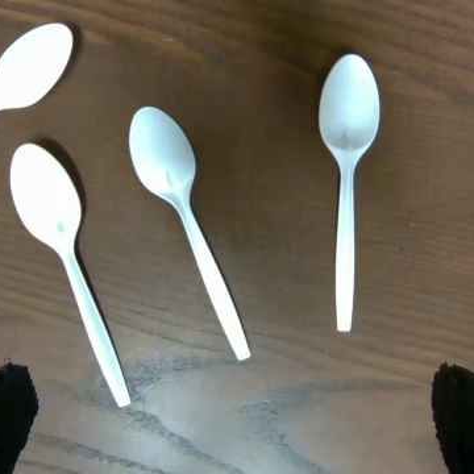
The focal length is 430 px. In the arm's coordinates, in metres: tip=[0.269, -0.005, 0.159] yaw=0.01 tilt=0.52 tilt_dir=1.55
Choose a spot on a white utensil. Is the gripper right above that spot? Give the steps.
White utensil: at (36, 57)
Going straight down, the gripper lands at: (220, 310)
Offset right in the image ~ -0.115 m
Offset up in the image ~ 0.153 m
Image right, in the arm's axes = (cos(yaw), sin(yaw)) = (cos(0.01), sin(0.01)) = (1.000, 0.010)
Image up, in the arm's axes = (-sin(yaw), cos(yaw)) = (-0.010, 1.000)
Move = offset right * image right + offset up * image up = -0.115 * (1.000, 0.010) + 0.153 * (-0.010, 1.000) = (-0.117, 0.152) m
Target = tip + move = (0.269, -0.005) + (-0.117, 0.152) = (0.152, 0.147) m
Length of the move = sqrt((-0.117)**2 + 0.152**2) = 0.192 m
Lined up (within 0.02 m)? 0.192 >= 0.02, so no
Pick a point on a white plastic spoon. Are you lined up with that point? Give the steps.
White plastic spoon: at (349, 105)
Going straight down, the gripper lands at: (220, 310)
Offset right in the image ~ 0.077 m
Offset up in the image ~ 0.126 m
Image right, in the arm's axes = (cos(yaw), sin(yaw)) = (cos(0.01), sin(0.01)) = (1.000, 0.010)
Image up, in the arm's axes = (-sin(yaw), cos(yaw)) = (-0.010, 1.000)
Move = offset right * image right + offset up * image up = 0.077 * (1.000, 0.010) + 0.126 * (-0.010, 1.000) = (0.076, 0.127) m
Target = tip + move = (0.269, -0.005) + (0.076, 0.127) = (0.345, 0.122) m
Length of the move = sqrt(0.076**2 + 0.127**2) = 0.148 m
Lined up (within 0.02 m)? 0.148 >= 0.02, so no
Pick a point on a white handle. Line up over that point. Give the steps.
White handle: at (91, 317)
Going straight down, the gripper lands at: (220, 310)
Offset right in the image ~ -0.079 m
Offset up in the image ~ -0.006 m
Image right, in the arm's axes = (cos(yaw), sin(yaw)) = (cos(0.01), sin(0.01)) = (1.000, 0.010)
Image up, in the arm's axes = (-sin(yaw), cos(yaw)) = (-0.010, 1.000)
Move = offset right * image right + offset up * image up = -0.079 * (1.000, 0.010) + (-0.006) * (-0.010, 1.000) = (-0.079, -0.007) m
Target = tip + move = (0.269, -0.005) + (-0.079, -0.007) = (0.190, -0.012) m
Length of the move = sqrt((-0.079)**2 + (-0.007)**2) = 0.079 m
Lined up before the move (within 0.02 m)? 0.079 >= 0.02, so no
